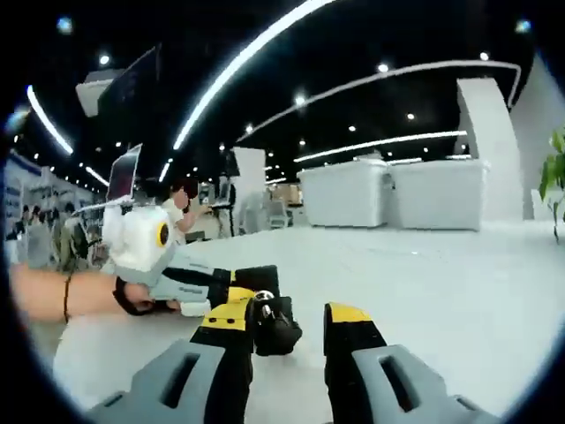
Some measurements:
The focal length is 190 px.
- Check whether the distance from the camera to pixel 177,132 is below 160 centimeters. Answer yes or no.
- no
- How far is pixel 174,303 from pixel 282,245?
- 429 millimeters
